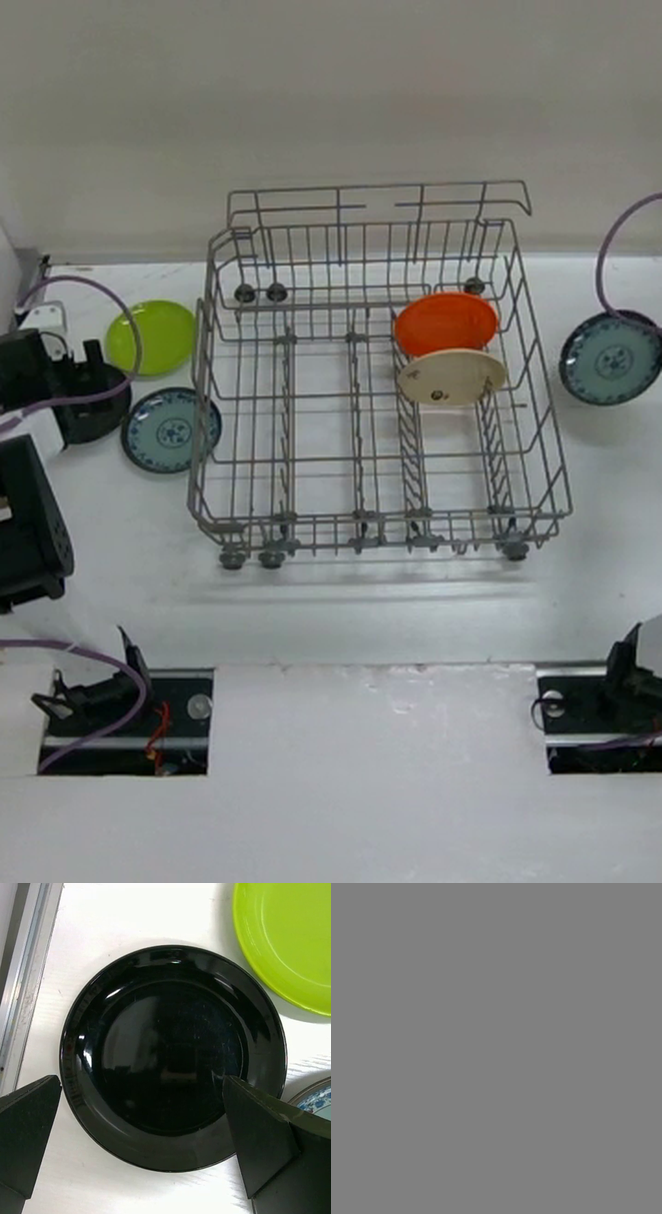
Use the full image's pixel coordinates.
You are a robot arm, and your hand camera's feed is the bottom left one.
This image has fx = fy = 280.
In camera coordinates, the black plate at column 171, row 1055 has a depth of 192 millimeters.
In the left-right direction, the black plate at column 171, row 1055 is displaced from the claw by 17 millimeters right.
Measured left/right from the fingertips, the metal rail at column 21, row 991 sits 112 millimeters left.
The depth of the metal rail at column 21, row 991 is 246 millimeters.
